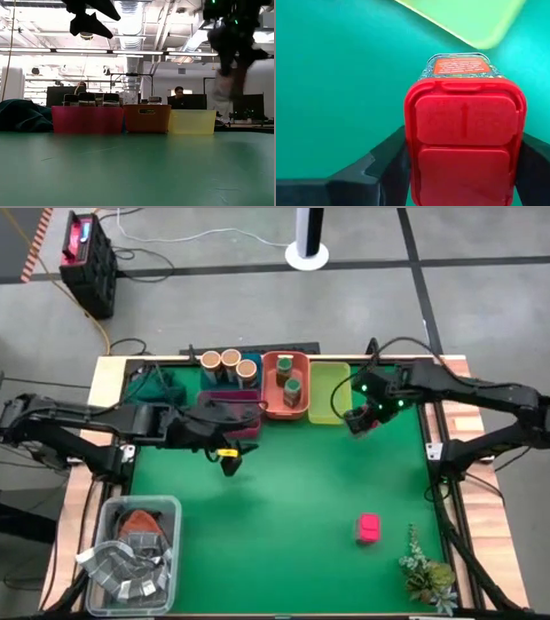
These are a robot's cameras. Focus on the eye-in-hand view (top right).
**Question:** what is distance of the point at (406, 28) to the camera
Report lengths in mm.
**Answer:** From the viewpoint of this photo, the point at (406, 28) is 252 mm away.

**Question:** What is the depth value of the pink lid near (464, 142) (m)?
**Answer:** From where the picture was taken, the pink lid near (464, 142) is about 0.079 m away.

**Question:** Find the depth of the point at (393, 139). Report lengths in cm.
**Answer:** In this image, the depth of the point at (393, 139) is roughly 8.9 cm.

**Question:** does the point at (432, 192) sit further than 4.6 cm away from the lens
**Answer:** Yes.

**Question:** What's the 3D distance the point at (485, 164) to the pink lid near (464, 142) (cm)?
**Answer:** Taking depth into account, the point at (485, 164) and the pink lid near (464, 142) are 1.3 cm apart.

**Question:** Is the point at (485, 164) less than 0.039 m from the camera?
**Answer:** No.

